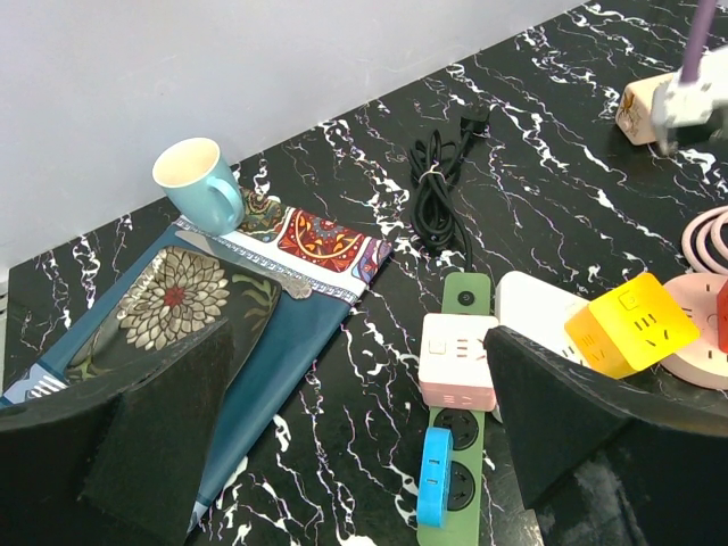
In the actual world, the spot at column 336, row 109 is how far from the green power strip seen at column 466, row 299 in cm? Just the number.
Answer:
39.2
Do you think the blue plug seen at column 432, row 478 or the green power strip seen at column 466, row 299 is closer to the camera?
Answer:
blue plug
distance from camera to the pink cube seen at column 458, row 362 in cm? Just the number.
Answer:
33.5
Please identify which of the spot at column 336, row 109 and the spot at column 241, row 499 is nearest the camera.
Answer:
spot at column 241, row 499
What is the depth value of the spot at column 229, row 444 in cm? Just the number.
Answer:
41.7
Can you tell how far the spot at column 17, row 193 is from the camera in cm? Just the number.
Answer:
56.0
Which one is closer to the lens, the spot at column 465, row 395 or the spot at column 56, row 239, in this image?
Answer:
spot at column 465, row 395
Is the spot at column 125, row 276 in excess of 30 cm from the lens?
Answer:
Yes.
